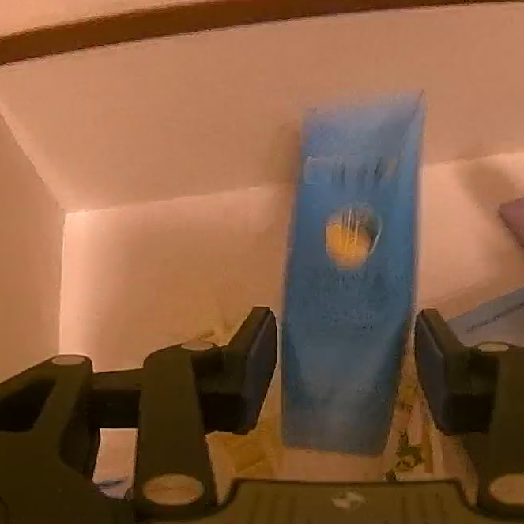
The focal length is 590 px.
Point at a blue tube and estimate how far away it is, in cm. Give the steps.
Pixel: (356, 270)
Opposite edges: (285, 271), (414, 278)
Apparent size = sqrt((414 - 285)^2 + (278 - 271)^2) = 129 px
Physical size ≈ 3.6 cm
Distance from the camera = focal length * physical size / apparent size = 590 * 3.6 / 129 = 16.5 cm
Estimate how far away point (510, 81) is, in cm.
24.9
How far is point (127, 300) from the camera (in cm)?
25.1
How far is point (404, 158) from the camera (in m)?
0.18
